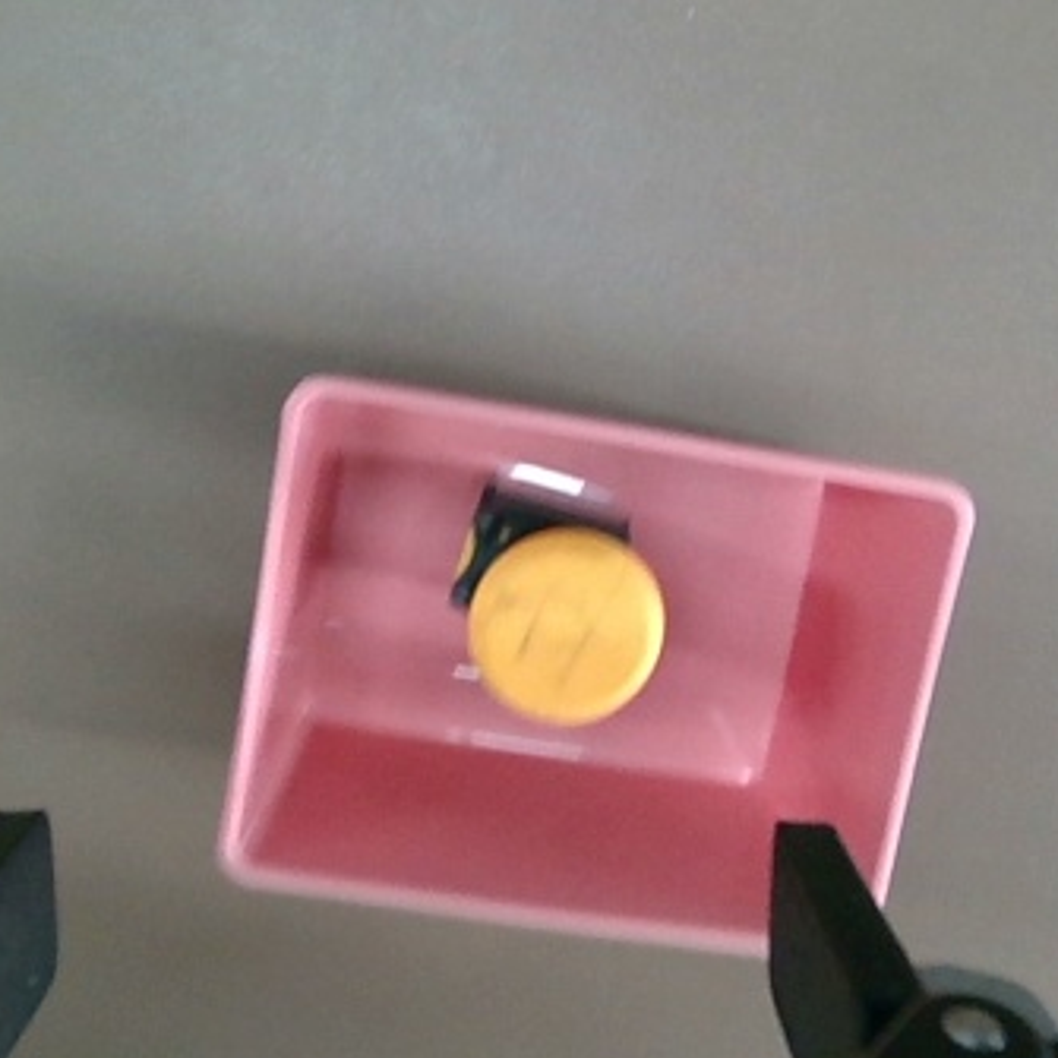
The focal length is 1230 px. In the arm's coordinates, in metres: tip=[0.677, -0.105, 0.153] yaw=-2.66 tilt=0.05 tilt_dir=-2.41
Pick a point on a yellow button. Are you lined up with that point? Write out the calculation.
Yellow button: pixel (560, 626)
Going straight down, the gripper lands at: (425, 577)
Error right in the image ~ 0.027 m
Error up in the image ~ 0.009 m (measured in the arm's xy plane; from this camera angle, the point appears below the landing spot)
Image right, in the arm's axes = (cos(yaw), sin(yaw)) = (cos(-2.66), sin(-2.66)) = (-0.886, -0.463)
Image up, in the arm's axes = (-sin(yaw), cos(yaw)) = (0.463, -0.886)
Move = error right * image right + error up * image up = 0.027 * (-0.886, -0.463) + 0.009 * (0.463, -0.886) = (-0.020, -0.020) m
New position = tip + move = (0.677, -0.105) + (-0.020, -0.020) = (0.657, -0.125) m
Length of the move = sqrt((-0.020)**2 + (-0.020)**2) = 0.028 m
Lined up (within 0.02 m)? 0.028 >= 0.02, so no
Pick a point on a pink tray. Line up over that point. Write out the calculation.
Pink tray: pixel (529, 806)
Going straight down, the gripper lands at: (425, 577)
Error right in the image ~ 0.025 m
Error up in the image ~ -0.055 m
Image right, in the arm's axes = (cos(yaw), sin(yaw)) = (cos(-2.66), sin(-2.66)) = (-0.886, -0.463)
Image up, in the arm's axes = (-sin(yaw), cos(yaw)) = (0.463, -0.886)
Move = error right * image right + error up * image up = 0.025 * (-0.886, -0.463) + (-0.055) * (0.463, -0.886) = (-0.048, 0.037) m
New position = tip + move = (0.677, -0.105) + (-0.048, 0.037) = (0.629, -0.068) m
Length of the move = sqrt((-0.048)**2 + 0.037**2) = 0.061 m
Lined up before moving (within 0.02 m)? 0.061 >= 0.02, so no
